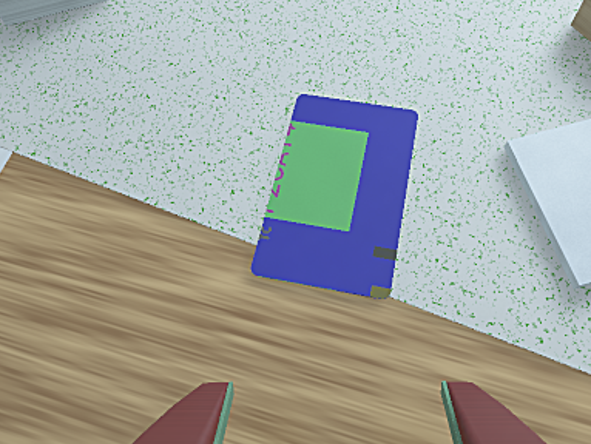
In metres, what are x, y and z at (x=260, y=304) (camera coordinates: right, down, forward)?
(-0.013, 0.031, 0.201)

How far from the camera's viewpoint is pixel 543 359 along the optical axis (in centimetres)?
18.4

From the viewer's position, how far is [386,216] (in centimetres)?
20.9

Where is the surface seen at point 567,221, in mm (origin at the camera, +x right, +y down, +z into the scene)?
(104, 0, 197)

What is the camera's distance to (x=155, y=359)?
0.20 meters

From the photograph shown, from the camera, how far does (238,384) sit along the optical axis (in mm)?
190

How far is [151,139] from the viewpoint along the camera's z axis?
234 millimetres

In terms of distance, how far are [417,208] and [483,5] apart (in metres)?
0.12

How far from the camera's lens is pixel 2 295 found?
21.1 centimetres

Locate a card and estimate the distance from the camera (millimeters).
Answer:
(338, 196), 214 millimeters

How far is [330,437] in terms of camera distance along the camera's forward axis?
180 mm

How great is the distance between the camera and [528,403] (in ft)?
0.59
